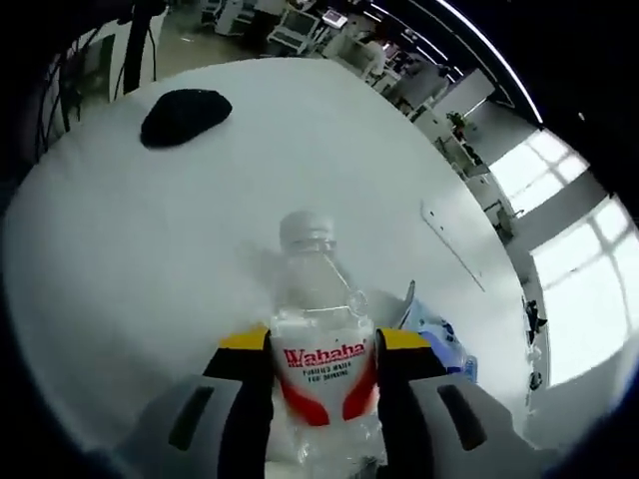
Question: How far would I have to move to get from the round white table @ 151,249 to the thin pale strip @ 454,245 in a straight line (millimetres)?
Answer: approx. 462 mm

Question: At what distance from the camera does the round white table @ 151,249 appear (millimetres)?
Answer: approx. 106 mm

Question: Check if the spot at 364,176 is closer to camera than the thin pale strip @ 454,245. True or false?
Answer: true

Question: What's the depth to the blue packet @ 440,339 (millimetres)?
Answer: approx. 212 mm

